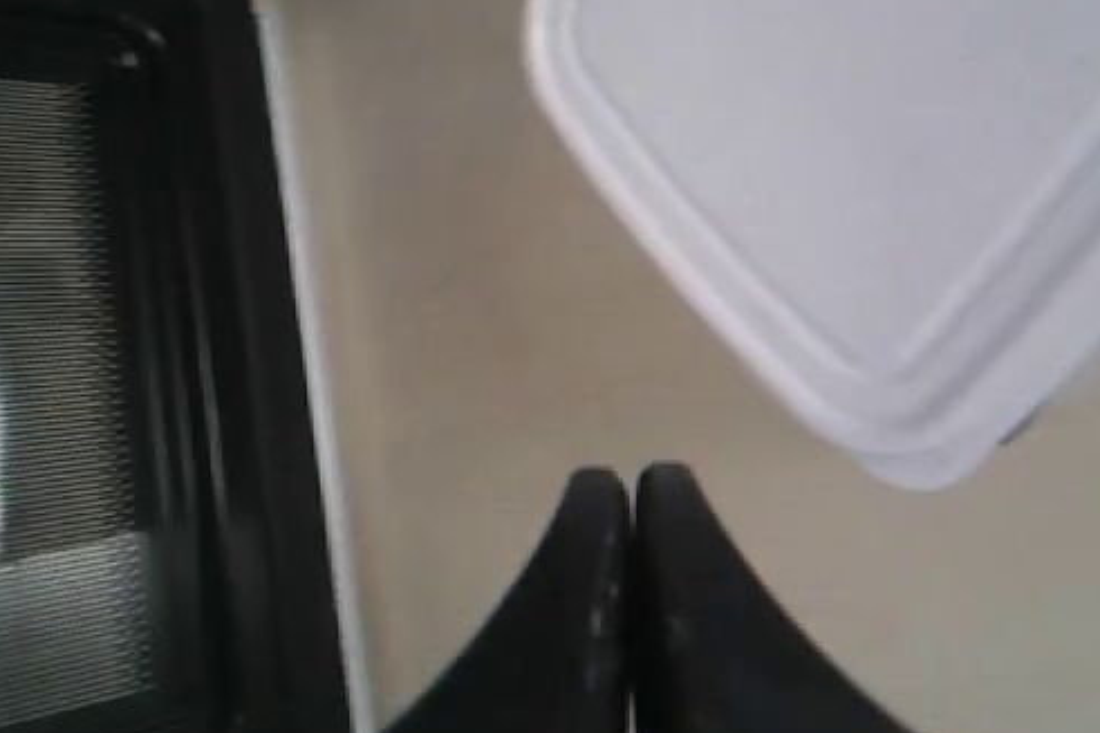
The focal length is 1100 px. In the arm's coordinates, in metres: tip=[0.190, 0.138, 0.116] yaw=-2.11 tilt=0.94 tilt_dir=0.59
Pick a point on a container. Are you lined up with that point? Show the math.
Container: pixel (928, 54)
Going straight down, the gripper lands at: (966, 476)
Error right in the image ≈ -0.007 m
Error up in the image ≈ 0.062 m
Image right, in the arm's axes = (cos(yaw), sin(yaw)) = (cos(-2.11), sin(-2.11)) = (-0.513, -0.858)
Image up, in the arm's axes = (-sin(yaw), cos(yaw)) = (0.858, -0.513)
Move = error right × image right + error up × image up = -0.007 × (-0.513, -0.858) + 0.062 × (0.858, -0.513) = (0.057, -0.026) m
Goal = tip + move = (0.190, 0.138) + (0.057, -0.026) = (0.247, 0.112) m
Distance to move = √(0.057² + (-0.026)²) = 0.063 m
Lined up (within 0.02 m)? 0.063 ≥ 0.02, so no
